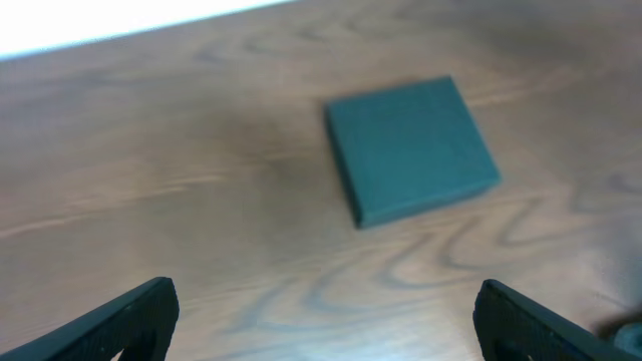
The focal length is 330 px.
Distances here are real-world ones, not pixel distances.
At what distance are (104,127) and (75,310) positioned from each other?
11.35 inches

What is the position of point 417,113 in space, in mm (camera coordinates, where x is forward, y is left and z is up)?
(475, -138, 98)

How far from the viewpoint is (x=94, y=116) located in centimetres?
55.2

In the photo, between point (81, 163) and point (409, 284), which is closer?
point (409, 284)

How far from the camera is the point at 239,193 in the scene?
512mm

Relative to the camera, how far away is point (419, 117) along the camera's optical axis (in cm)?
47.3

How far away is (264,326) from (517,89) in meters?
0.593

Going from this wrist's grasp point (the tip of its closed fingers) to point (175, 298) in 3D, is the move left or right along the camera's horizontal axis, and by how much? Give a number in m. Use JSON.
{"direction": "left", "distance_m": 0.043}

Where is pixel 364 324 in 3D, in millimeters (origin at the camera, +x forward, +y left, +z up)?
(452, -57, -200)

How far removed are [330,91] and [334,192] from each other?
0.620ft

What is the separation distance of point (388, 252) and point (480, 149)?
198mm

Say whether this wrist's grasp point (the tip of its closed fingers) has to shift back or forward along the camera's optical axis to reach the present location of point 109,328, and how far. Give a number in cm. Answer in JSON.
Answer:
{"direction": "back", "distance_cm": 2.8}

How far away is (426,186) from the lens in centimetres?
43.7

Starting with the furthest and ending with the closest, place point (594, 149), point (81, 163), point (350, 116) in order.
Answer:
point (594, 149) > point (81, 163) > point (350, 116)

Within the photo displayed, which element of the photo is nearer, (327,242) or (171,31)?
(327,242)

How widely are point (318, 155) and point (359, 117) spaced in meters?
0.104

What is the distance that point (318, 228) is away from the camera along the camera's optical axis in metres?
0.497

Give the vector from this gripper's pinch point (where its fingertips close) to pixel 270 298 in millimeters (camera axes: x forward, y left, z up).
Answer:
(365, 74, -132)

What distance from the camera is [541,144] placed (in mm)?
558

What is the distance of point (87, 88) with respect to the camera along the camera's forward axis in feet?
1.876

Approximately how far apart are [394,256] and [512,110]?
1.133 feet

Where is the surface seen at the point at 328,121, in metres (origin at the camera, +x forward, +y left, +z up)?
(0.489, -0.008, 0.089)

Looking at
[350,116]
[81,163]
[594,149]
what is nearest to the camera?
[350,116]

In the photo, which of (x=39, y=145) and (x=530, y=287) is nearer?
(x=530, y=287)

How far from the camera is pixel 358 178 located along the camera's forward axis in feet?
1.435

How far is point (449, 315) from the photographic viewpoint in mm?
459

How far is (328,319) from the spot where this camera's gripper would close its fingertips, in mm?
391
